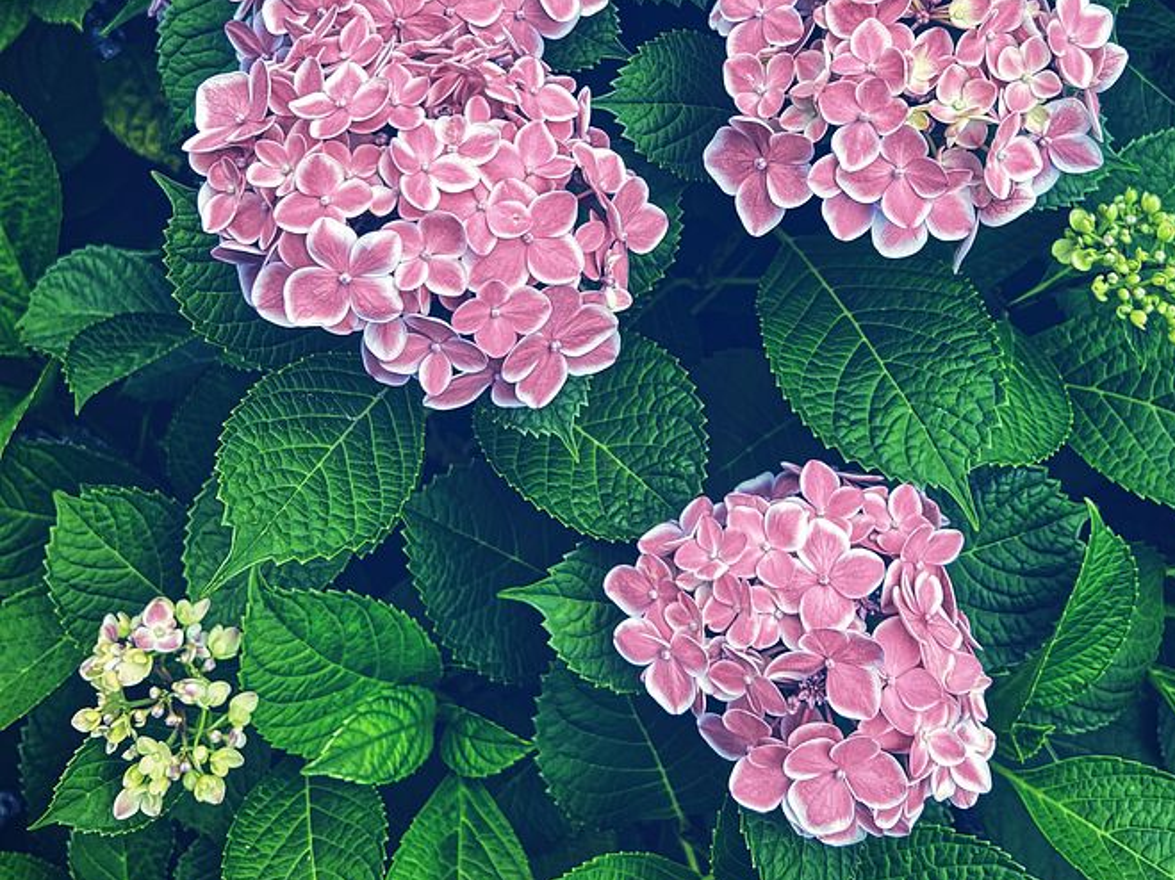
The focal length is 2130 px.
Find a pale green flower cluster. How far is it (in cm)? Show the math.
Pixel: (166, 702)
Edges: (156, 599), (157, 814)
Apparent size = √((157 - 156)² + (814 - 599)²) = 215 px
Real size ≈ 9.2 cm
Distance from the camera = focal length × real size / apparent size = 2130 × 9.2 / 215 = 91.1 cm
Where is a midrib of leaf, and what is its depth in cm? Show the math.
Pixel: (874, 355)
Edges: (783, 234), (956, 480)
Apparent size = √((956 - 783)² + (480 - 234)²) = 301 px
Real size ≈ 12.2 cm
Distance from the camera = focal length × real size / apparent size = 2130 × 12.2 / 301 = 86.3 cm
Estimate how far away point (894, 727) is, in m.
0.834
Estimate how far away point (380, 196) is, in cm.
83.4
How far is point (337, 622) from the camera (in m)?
0.909
